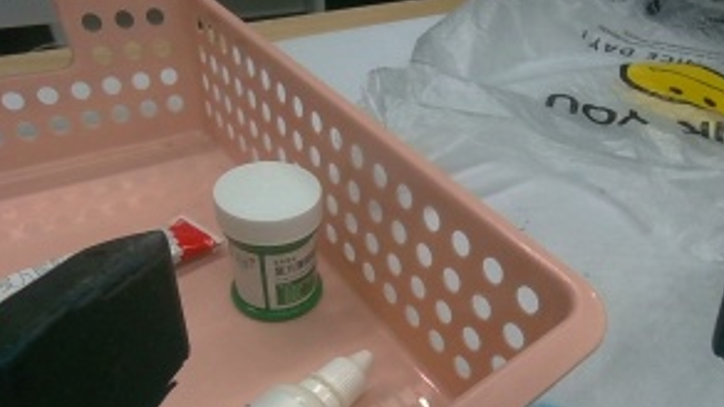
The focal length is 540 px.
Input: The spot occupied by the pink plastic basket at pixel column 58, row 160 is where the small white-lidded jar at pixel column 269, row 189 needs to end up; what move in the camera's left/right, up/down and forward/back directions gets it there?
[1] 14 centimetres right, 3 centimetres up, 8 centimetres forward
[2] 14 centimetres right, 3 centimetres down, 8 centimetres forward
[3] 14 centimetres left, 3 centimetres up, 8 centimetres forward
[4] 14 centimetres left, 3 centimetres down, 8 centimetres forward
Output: 3
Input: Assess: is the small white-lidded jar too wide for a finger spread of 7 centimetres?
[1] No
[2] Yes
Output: 1
